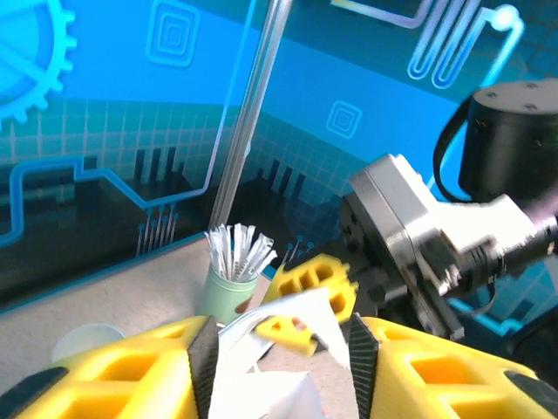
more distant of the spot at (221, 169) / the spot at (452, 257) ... spot at (221, 169)
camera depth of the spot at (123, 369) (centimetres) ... 7.1
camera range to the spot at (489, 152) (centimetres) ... 19.1
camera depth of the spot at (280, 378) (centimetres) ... 40.0
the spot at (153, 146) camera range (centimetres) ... 75.2
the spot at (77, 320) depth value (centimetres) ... 66.1
